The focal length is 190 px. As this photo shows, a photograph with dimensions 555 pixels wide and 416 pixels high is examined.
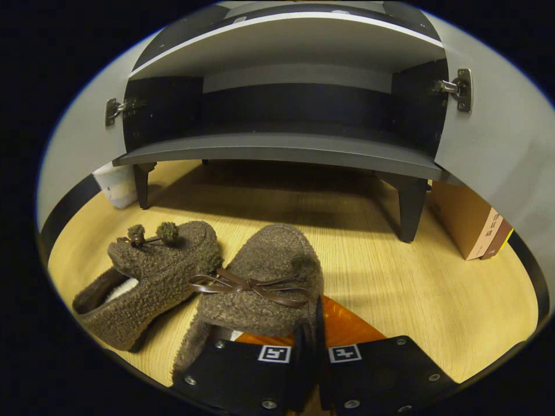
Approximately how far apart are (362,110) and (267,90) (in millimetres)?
225

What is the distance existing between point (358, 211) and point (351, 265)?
11.6 centimetres

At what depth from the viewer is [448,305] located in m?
0.109

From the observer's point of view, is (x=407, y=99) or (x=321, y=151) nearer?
(x=321, y=151)

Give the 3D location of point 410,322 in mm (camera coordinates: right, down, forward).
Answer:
(124, 130, 111)

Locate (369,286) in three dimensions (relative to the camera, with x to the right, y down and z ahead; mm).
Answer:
(93, 95, 160)

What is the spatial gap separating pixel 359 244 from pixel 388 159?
12.7cm

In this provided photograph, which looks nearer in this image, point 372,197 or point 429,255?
point 429,255

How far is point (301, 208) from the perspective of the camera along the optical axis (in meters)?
0.283

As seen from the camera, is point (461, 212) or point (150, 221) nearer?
point (461, 212)

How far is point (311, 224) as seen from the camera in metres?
0.252

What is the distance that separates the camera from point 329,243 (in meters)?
0.219

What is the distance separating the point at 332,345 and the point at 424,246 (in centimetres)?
22.1

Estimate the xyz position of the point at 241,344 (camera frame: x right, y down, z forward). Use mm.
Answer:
(-20, 71, 63)

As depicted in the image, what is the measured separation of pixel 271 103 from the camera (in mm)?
369

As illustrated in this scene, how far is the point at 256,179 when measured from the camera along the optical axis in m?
0.373

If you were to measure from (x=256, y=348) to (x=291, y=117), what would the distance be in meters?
0.446

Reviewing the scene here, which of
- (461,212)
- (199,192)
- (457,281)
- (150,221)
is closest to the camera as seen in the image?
(457,281)

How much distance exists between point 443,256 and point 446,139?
0.181 metres

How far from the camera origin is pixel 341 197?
0.303 m

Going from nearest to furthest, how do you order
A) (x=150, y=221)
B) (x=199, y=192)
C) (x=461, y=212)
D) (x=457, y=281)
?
(x=457, y=281), (x=461, y=212), (x=150, y=221), (x=199, y=192)

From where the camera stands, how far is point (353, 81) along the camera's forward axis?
0.288 metres

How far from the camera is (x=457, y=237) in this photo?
7.02 inches
